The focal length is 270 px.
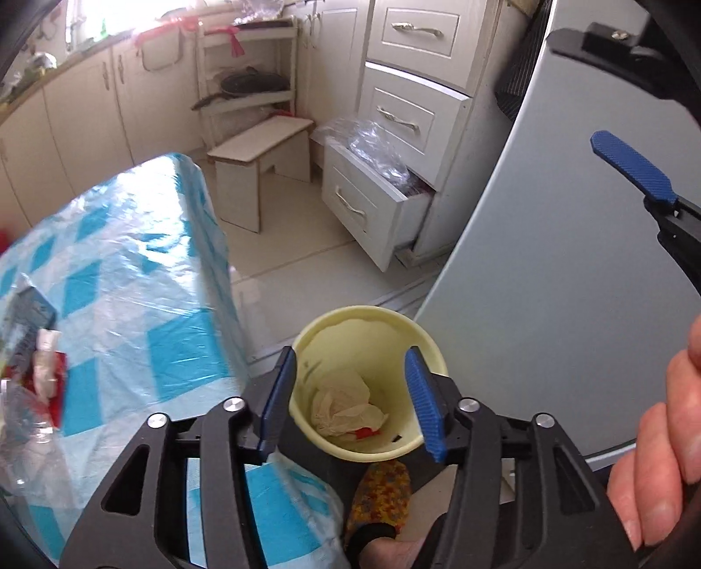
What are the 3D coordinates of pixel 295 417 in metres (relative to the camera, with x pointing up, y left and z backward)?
(-0.155, 0.065, -0.285)

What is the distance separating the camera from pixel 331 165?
0.679 m

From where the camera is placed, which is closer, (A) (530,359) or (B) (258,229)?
(A) (530,359)

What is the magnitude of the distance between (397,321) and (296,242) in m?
0.514

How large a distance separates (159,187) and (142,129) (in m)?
1.019

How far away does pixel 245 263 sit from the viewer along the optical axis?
0.744m

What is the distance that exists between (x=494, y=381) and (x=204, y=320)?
1.399 feet

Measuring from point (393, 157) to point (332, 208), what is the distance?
0.871 feet

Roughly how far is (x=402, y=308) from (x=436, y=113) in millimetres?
490

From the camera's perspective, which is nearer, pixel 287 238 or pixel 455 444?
pixel 455 444

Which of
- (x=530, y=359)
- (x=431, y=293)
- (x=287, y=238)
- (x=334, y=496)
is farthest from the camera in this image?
(x=287, y=238)

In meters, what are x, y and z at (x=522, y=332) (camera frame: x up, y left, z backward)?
(-0.065, -0.232, -0.309)

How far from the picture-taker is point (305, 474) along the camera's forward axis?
0.963 ft

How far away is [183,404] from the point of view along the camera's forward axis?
0.415ft

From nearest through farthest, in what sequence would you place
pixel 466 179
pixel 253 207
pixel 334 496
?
pixel 334 496 → pixel 466 179 → pixel 253 207

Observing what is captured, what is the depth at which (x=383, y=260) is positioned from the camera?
2.138 feet

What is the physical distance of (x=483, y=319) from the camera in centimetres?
36.5

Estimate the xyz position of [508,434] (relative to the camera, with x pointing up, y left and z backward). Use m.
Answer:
(-0.046, -0.049, -0.064)

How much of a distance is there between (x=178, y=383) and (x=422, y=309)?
42.0 centimetres

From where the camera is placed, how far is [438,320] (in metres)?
0.454

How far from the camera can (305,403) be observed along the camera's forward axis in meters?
0.453

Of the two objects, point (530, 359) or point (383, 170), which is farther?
point (383, 170)

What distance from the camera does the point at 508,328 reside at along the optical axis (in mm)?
330
